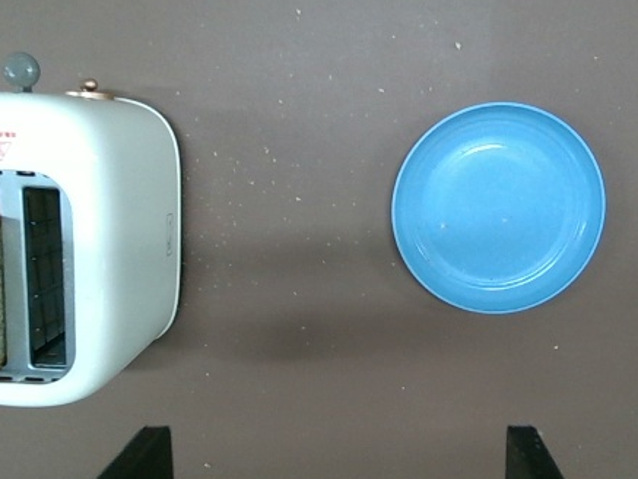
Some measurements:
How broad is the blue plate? 19.8 centimetres
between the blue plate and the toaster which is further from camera the blue plate
